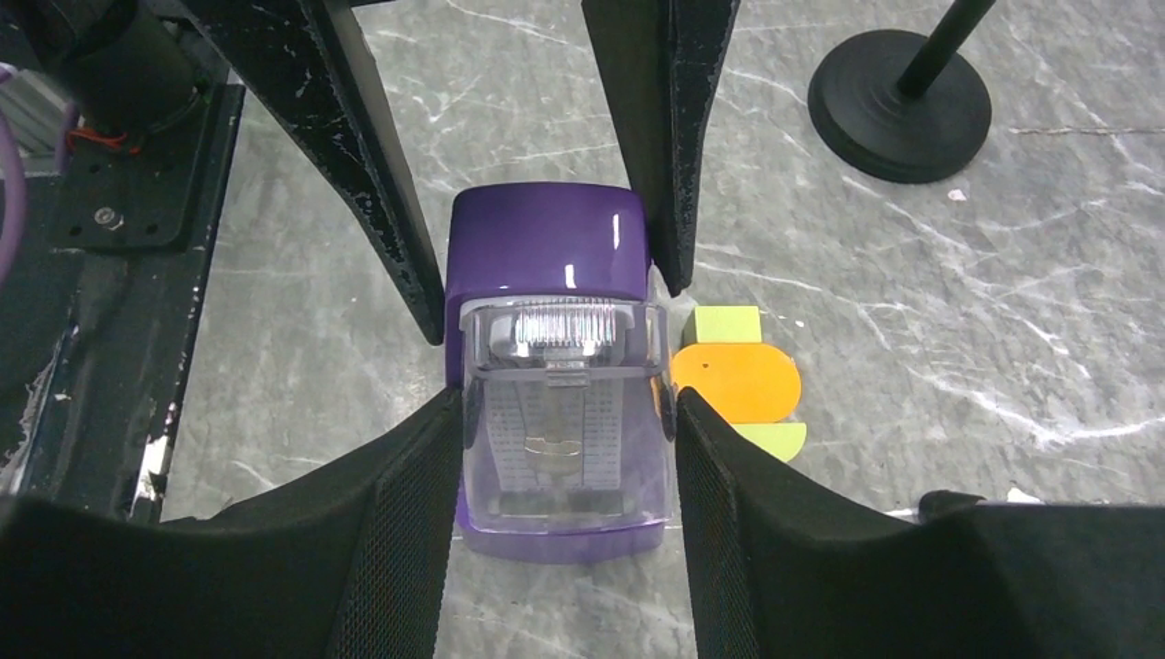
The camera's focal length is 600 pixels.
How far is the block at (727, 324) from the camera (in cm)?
28.4
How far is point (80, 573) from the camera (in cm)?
4.1
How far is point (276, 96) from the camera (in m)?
0.089
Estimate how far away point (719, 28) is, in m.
0.099
